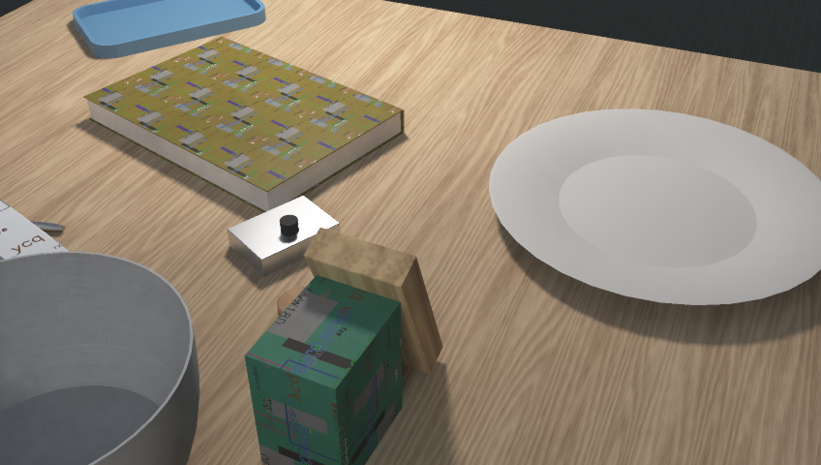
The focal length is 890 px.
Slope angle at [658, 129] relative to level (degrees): 13
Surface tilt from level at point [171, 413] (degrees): 89
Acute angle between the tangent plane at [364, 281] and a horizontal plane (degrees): 70
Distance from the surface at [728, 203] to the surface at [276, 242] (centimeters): 34
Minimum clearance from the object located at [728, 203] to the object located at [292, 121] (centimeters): 10
